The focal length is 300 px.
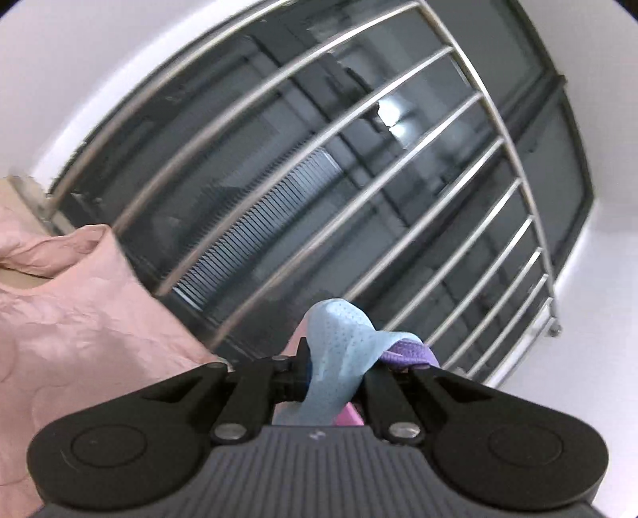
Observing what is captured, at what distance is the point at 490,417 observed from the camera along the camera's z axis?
5.8cm

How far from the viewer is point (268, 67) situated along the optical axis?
0.482m

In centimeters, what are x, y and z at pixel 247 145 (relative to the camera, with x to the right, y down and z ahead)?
(-13.8, -24.6, 53.3)

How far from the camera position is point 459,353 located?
0.752 m

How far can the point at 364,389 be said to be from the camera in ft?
0.271

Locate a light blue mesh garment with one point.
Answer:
(339,347)

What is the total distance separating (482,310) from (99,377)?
0.931 meters

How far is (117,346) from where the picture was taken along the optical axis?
12.98 inches

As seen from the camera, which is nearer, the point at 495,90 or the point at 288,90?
the point at 288,90

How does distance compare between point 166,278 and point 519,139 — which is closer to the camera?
point 166,278

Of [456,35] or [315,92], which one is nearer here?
[315,92]

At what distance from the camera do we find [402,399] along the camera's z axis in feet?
0.230

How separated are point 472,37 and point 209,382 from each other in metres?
1.148

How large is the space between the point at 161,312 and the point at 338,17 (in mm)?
714

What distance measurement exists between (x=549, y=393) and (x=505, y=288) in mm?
508

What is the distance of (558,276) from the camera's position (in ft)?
3.563

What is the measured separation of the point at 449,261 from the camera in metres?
0.647

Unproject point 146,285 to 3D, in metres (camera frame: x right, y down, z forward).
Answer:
(-0.303, 0.023, 0.461)
